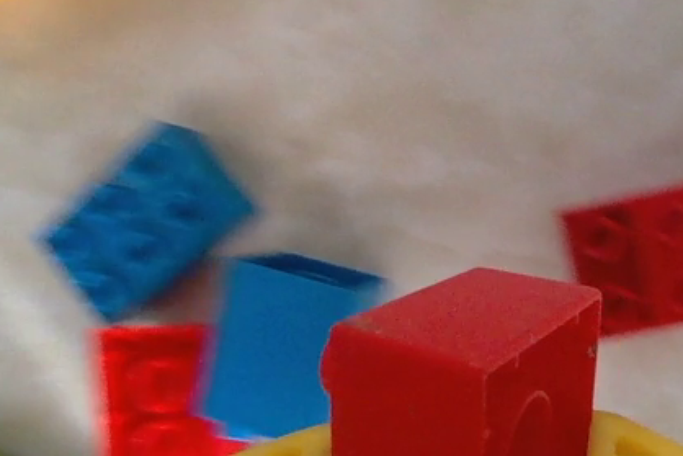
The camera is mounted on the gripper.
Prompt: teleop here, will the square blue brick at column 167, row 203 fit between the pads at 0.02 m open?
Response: no

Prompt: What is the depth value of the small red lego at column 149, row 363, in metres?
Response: That's 0.163 m.

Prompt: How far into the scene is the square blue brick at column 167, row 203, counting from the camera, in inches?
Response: I'd estimate 6.5 in.

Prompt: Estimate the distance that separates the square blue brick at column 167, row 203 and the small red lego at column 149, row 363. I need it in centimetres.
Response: About 4.1 cm apart.

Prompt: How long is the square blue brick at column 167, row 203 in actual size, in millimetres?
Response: Looks like 48 mm.

